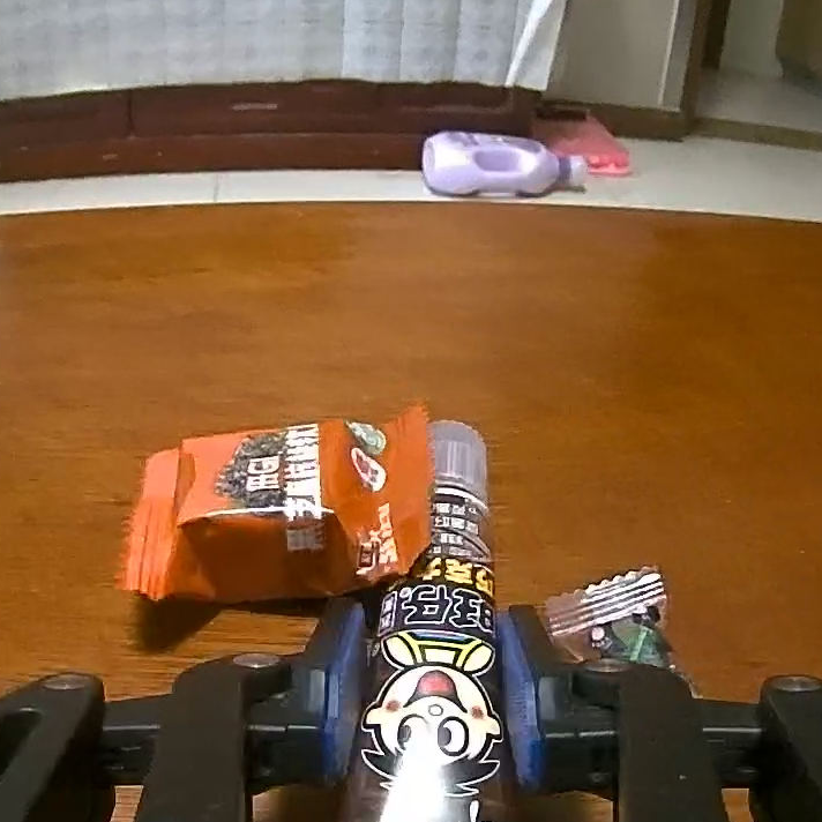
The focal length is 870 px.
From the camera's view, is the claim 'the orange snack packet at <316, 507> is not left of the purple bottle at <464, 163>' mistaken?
yes

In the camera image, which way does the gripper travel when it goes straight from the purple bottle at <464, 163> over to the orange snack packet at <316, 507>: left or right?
left

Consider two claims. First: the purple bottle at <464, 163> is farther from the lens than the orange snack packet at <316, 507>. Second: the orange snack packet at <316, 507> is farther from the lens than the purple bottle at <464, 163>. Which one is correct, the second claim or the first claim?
the first claim

